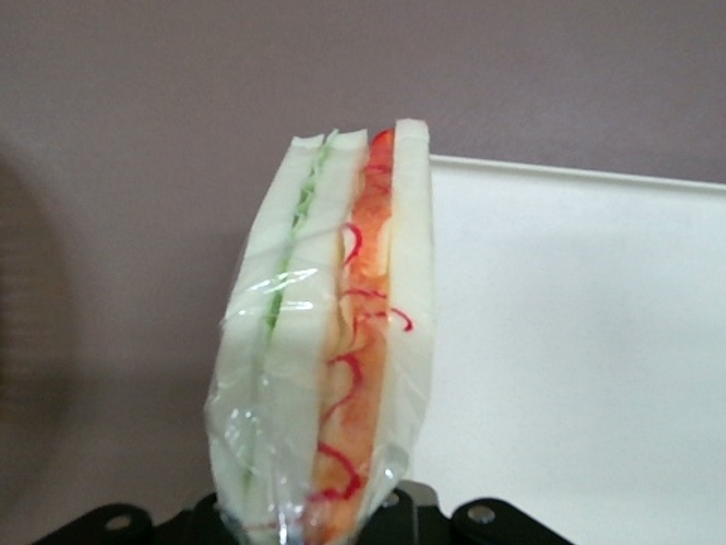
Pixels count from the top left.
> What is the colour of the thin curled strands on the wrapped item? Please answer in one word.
Red
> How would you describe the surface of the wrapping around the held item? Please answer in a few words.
Clear, shiny and wrinkled
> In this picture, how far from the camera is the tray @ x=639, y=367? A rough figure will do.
Depth: 35 cm.
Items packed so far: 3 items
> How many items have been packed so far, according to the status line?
3 items
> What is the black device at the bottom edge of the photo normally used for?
It is normally used for gripping and holding objects.
